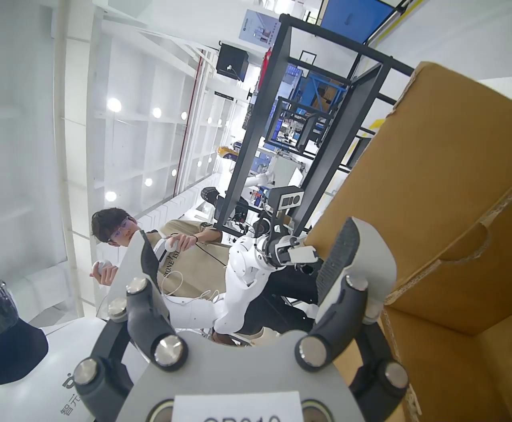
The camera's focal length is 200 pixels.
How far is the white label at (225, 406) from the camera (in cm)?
5.3
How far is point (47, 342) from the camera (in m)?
0.348
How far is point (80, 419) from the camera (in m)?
0.265
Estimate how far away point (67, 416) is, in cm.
25.8
